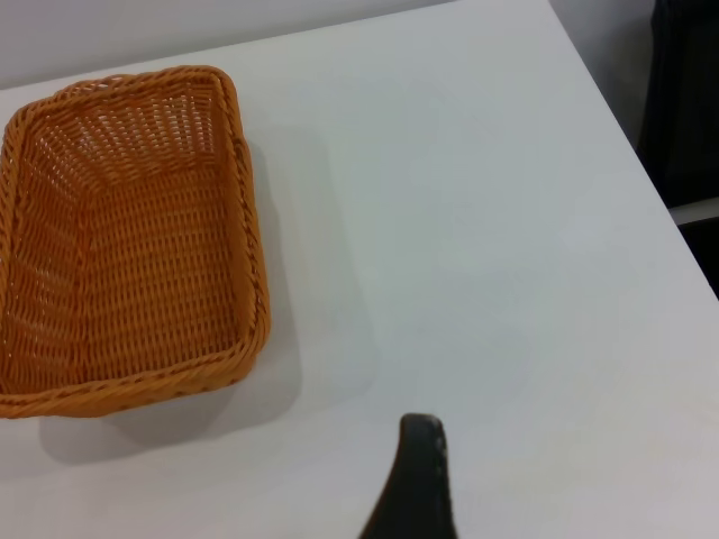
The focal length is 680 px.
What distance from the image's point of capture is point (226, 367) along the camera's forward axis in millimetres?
434

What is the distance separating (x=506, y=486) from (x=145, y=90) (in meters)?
0.426

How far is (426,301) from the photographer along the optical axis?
0.540 meters

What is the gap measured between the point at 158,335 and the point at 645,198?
16.24 inches

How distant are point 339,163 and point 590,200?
221 mm

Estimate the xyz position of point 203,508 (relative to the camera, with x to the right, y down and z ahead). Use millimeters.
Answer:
(-102, 159, 471)

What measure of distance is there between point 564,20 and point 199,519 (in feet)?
2.210

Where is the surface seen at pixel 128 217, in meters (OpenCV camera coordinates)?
(-0.200, -0.052, 0.612)

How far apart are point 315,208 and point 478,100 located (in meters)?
0.193

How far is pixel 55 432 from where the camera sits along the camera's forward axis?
0.512m

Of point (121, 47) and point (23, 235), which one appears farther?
point (121, 47)

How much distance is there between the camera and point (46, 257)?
0.555 m

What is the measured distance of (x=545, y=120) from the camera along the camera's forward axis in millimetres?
630

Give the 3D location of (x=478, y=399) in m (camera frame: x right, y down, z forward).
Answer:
(0.090, 0.089, 0.492)

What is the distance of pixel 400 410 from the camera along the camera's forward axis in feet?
1.620

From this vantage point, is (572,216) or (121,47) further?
(121,47)

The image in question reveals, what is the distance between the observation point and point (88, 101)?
0.583 meters

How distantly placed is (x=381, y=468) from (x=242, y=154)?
10.29 inches

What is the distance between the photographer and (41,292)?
533 millimetres

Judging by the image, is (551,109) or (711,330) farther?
(551,109)

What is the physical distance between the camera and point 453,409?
490 millimetres
